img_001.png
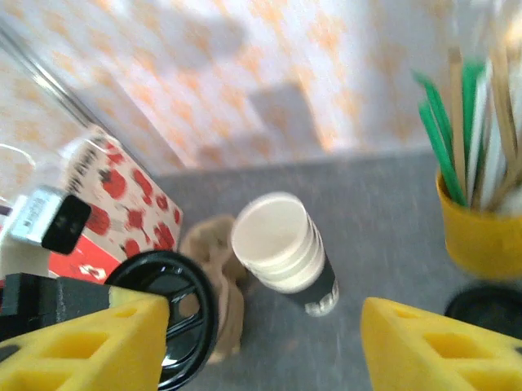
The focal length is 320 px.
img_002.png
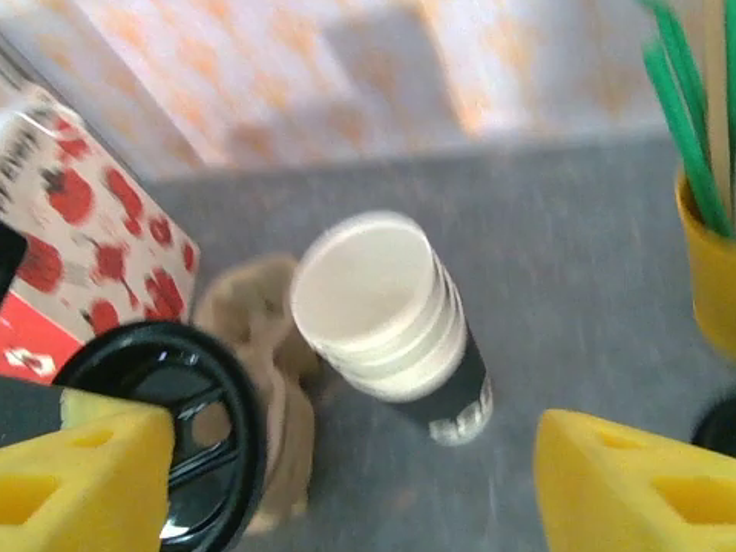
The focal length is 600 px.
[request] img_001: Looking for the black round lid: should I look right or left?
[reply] left
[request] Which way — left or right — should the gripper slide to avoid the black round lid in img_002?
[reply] right
